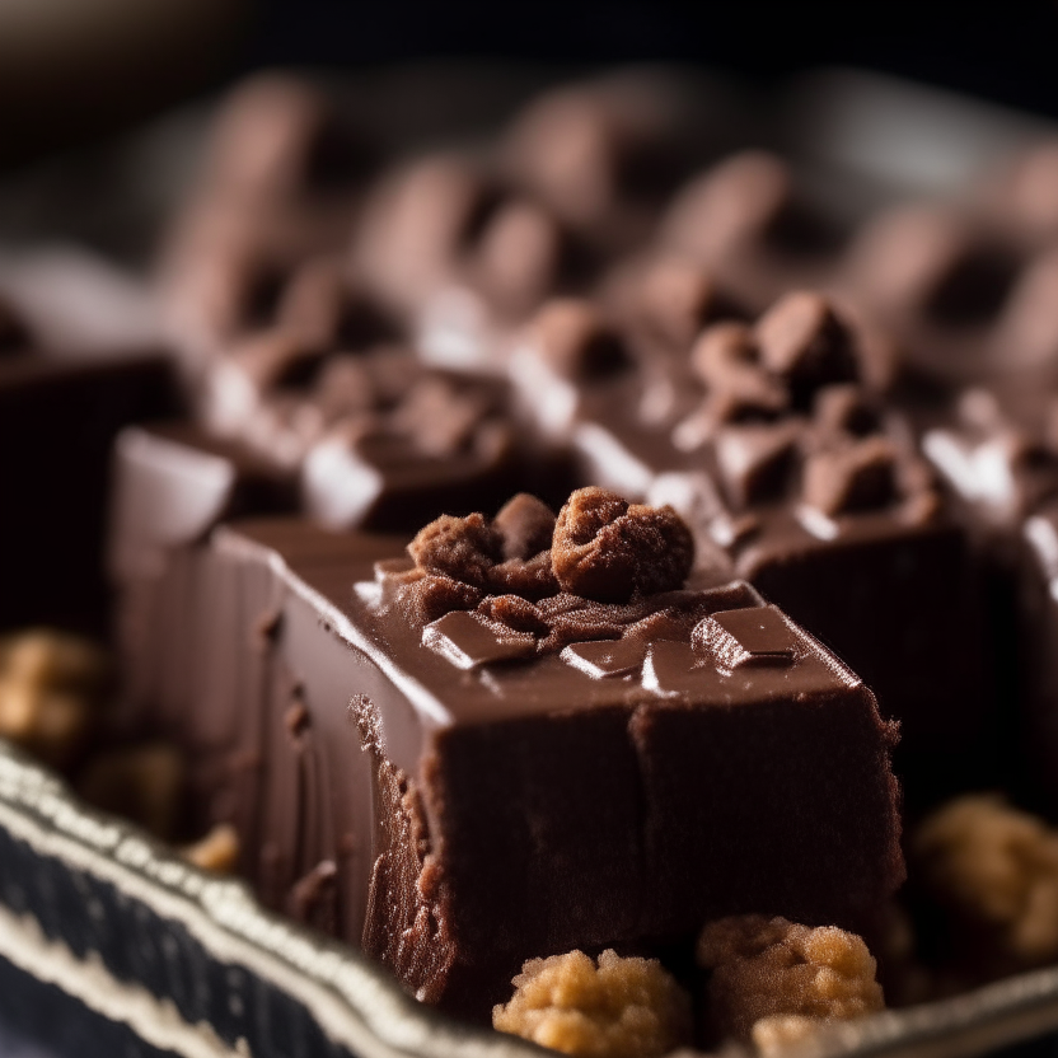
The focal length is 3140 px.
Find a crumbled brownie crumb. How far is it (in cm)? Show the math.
Pixel: (782, 973)
Edge pixels: (700, 964), (874, 977)
Apparent size = √((874 - 700)² + (977 - 964)²) = 174 px
Physical size ≈ 1.1 cm
Distance = focal length × physical size / apparent size = 3140 × 1.1 / 174 = 19.9 cm
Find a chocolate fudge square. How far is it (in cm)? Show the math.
Pixel: (524, 757)
Edge pixels: (197, 707), (895, 824)
Apparent size = √((895 - 197)² + (824 - 707)²) = 708 px
Physical size ≈ 4.4 cm
Distance = focal length × physical size / apparent size = 3140 × 4.4 / 708 = 19.5 cm
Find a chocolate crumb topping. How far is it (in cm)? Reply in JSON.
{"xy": [619, 548], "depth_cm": 20.3}
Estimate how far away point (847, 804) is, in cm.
19.8
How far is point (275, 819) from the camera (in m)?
0.222
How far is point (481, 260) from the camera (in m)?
0.287
